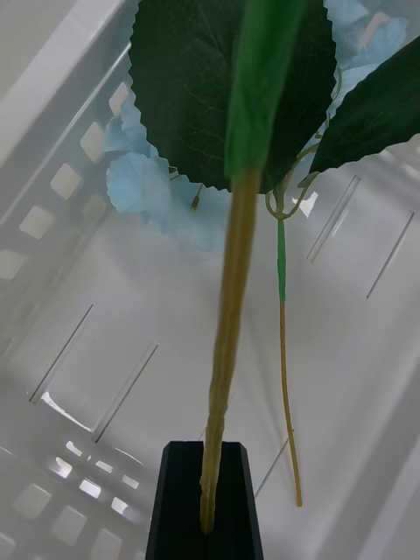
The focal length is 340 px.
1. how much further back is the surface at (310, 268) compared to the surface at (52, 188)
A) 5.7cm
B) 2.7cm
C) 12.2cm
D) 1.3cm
A
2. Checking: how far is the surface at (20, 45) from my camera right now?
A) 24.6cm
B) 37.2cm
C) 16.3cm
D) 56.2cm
A
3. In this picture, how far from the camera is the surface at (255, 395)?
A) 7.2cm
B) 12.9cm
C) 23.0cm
C
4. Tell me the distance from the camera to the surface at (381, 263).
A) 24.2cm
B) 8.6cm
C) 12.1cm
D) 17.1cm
A
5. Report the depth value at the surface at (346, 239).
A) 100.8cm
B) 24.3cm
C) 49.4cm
B
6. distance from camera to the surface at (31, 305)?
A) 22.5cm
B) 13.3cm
A
